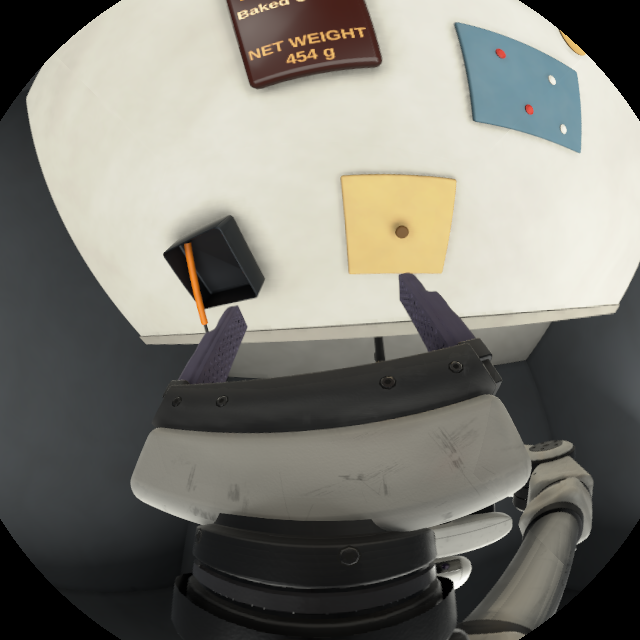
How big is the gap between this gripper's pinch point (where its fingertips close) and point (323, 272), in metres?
0.242

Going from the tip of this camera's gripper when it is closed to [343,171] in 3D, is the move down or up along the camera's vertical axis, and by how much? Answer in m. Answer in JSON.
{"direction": "up", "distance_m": 0.186}

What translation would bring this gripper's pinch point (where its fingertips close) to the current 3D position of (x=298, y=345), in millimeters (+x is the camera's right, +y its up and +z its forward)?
(-165, -210, 1594)

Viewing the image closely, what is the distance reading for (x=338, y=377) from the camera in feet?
0.209

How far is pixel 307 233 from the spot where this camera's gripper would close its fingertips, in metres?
0.218

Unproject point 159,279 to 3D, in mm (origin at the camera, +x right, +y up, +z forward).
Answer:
(-369, 93, 426)

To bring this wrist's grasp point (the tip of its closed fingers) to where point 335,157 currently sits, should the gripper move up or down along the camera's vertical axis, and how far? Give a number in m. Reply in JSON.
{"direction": "up", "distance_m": 0.201}

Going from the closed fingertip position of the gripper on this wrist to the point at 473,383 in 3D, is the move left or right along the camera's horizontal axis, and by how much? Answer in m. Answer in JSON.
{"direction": "right", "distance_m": 0.042}

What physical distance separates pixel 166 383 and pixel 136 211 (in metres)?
1.578

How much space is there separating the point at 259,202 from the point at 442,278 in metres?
0.331

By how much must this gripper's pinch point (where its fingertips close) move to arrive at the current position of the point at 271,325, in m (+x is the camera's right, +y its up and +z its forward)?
(-0.107, -0.025, 0.346)

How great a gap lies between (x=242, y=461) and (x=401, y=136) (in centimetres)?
33.8

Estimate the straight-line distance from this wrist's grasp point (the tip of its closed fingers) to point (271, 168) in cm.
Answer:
23.4

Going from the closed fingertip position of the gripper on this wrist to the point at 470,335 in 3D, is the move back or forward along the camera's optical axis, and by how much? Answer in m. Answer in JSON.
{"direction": "back", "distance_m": 0.072}

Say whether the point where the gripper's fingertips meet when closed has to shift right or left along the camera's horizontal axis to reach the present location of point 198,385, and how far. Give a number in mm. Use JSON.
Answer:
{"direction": "left", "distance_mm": 43}

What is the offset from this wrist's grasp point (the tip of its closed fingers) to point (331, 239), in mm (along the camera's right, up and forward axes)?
(19, 112, 185)

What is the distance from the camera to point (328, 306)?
1.444ft

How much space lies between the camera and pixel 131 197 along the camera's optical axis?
0.915 ft

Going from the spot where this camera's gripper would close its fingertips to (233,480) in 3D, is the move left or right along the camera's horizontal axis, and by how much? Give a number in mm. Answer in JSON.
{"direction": "left", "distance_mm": 19}

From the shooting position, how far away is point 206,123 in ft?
0.671
